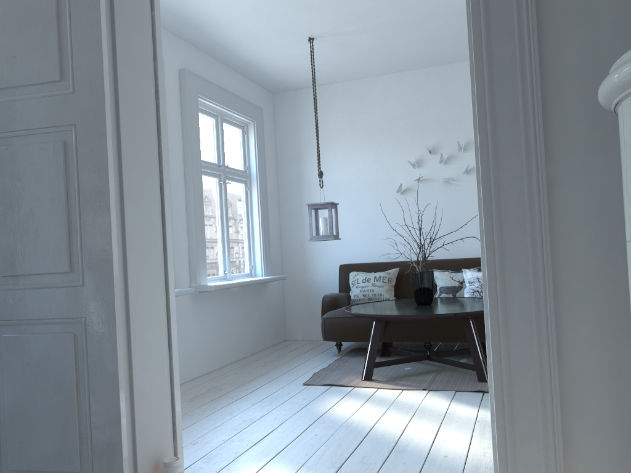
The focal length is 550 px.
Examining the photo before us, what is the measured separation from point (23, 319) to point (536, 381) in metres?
1.81

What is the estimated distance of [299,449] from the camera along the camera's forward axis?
8.83ft

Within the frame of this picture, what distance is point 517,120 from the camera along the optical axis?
5.05ft

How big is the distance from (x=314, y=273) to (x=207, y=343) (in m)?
1.76

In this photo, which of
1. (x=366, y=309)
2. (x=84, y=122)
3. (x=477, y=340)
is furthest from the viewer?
(x=366, y=309)

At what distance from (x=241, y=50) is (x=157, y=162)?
9.67ft

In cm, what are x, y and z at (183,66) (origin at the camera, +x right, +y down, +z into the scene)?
(-110, -150, 455)

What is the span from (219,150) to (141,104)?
2.96 metres

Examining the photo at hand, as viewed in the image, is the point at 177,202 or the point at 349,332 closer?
the point at 177,202

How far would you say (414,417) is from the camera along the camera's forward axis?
309 cm

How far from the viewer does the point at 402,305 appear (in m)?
4.47

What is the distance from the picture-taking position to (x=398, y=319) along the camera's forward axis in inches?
151

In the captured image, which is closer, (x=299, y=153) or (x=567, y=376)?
(x=567, y=376)

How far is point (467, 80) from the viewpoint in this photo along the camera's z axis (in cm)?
548

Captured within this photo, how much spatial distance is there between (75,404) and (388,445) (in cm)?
146

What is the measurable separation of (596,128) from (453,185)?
160 inches

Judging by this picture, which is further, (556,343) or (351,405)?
(351,405)

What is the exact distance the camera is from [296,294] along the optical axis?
6.15 meters

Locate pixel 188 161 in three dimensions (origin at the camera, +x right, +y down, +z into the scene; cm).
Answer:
(-103, -70, 446)

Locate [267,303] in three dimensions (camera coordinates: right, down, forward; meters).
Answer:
(-0.51, 0.60, 5.78)

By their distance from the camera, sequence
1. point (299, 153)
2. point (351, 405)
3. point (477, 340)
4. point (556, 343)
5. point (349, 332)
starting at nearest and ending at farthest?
1. point (556, 343)
2. point (351, 405)
3. point (477, 340)
4. point (349, 332)
5. point (299, 153)

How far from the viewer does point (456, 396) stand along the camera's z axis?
347cm

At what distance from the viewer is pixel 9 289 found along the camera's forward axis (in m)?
2.08
